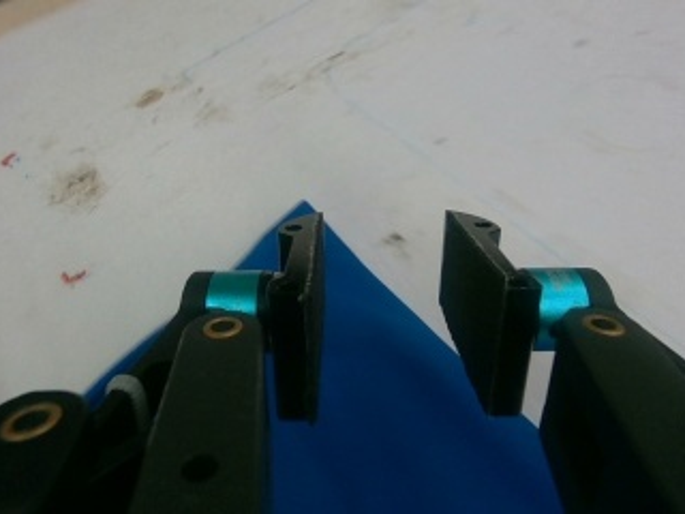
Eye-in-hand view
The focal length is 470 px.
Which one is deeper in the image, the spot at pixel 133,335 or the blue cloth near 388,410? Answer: spot at pixel 133,335
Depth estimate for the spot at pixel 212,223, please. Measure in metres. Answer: 0.202
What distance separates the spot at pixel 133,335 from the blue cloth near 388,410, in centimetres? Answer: 10.1
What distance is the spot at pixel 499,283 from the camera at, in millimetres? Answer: 82
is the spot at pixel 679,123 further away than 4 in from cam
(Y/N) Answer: Y
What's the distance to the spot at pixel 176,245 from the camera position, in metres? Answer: 0.198
